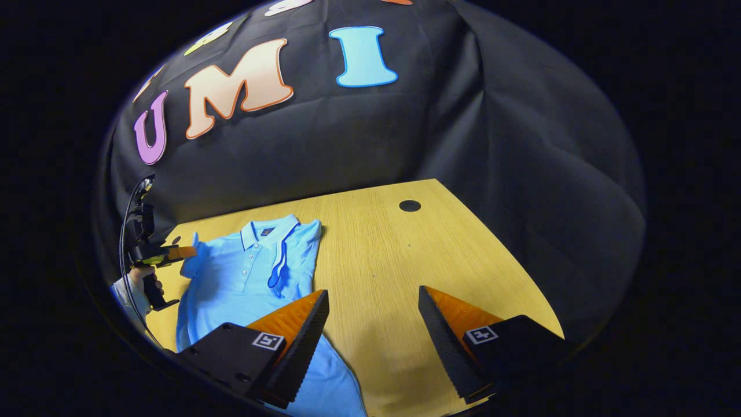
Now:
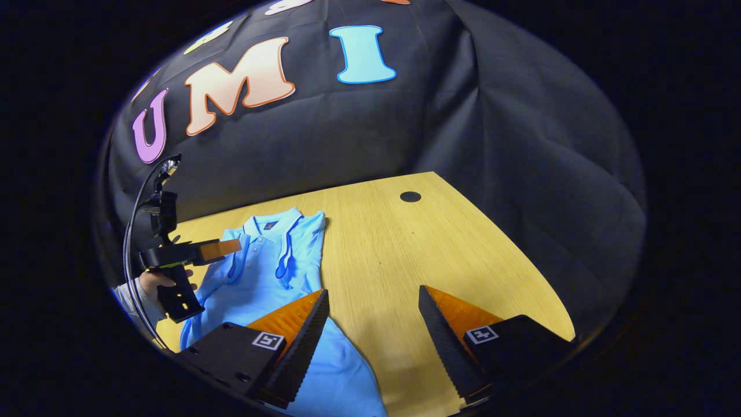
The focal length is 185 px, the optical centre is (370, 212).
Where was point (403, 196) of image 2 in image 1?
[402, 204]
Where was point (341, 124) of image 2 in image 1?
[341, 129]
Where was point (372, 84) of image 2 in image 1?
[372, 87]
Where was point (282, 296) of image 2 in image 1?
[275, 304]
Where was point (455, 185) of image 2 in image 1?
[457, 192]
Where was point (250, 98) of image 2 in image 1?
[248, 102]
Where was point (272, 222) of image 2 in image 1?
[269, 228]
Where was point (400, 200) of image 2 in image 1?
[399, 209]
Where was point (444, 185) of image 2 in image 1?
[446, 193]
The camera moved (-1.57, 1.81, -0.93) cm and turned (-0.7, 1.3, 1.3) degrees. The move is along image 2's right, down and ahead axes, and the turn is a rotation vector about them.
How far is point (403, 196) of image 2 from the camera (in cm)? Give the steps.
In image 1: (402, 204)
Lens distortion: small
Without the rotation = (402, 204) rotated by (0.7, -1.3, -1.3) degrees = (397, 201)
Parallax in x = 397 − 403 = -6 px, too small to triangulate
Depth by eye ≈ 47.0 cm
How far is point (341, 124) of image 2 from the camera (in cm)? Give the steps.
In image 1: (341, 129)
Lens distortion: too large to triangulate
Depth by eye ≈ 44.6 cm
